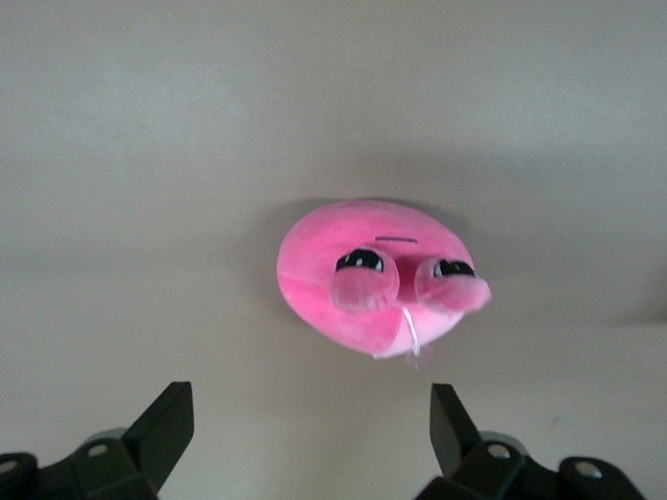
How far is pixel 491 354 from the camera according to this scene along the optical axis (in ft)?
1.67

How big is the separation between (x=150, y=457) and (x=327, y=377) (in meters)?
0.40

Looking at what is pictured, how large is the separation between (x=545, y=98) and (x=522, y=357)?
0.31 m

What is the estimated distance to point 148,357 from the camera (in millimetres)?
479

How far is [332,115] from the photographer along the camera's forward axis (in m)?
0.41

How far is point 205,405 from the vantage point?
1.650 feet

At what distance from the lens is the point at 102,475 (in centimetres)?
9.7

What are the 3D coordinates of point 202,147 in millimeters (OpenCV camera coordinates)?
(-139, -111, 416)

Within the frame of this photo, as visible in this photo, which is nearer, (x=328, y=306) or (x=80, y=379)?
(x=328, y=306)

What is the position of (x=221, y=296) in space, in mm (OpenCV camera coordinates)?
(-132, 48, 463)

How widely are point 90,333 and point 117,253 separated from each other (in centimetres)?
10.7

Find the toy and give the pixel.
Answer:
[324,271]

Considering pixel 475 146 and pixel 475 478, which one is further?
pixel 475 146

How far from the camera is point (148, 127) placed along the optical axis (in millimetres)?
407

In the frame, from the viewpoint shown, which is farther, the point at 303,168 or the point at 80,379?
the point at 80,379

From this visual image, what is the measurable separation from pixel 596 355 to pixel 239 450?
481mm

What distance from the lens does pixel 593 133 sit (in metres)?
0.44

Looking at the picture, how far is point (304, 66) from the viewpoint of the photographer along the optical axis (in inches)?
15.76
